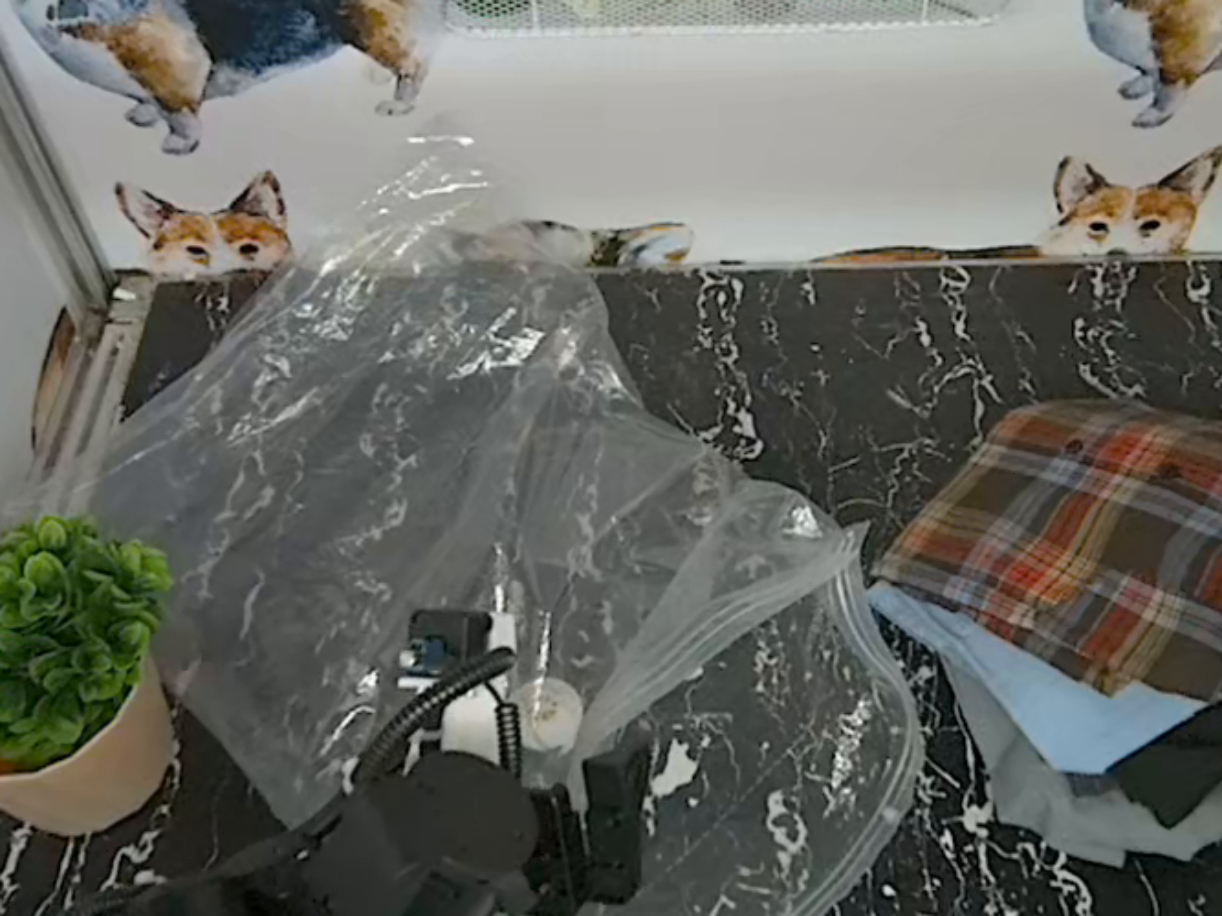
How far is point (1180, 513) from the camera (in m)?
0.869
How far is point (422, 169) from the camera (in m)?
1.138
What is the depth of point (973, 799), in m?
0.927
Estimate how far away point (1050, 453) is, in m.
0.965
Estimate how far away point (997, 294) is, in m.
1.235
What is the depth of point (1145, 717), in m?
0.843
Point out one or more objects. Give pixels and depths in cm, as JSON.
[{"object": "green plant in beige pot", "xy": [43, 695], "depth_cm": 82.5}]
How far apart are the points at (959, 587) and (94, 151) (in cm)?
80.0
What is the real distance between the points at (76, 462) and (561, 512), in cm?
41.6
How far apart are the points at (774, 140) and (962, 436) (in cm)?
29.0
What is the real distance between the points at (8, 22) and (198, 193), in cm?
20.3
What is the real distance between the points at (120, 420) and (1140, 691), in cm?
83.1
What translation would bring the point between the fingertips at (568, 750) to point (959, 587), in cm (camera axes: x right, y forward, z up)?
24.3, 18.7, 5.9
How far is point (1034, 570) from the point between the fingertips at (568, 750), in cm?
34.5
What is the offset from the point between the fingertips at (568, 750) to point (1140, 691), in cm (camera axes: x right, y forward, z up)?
33.9, 11.1, 0.7
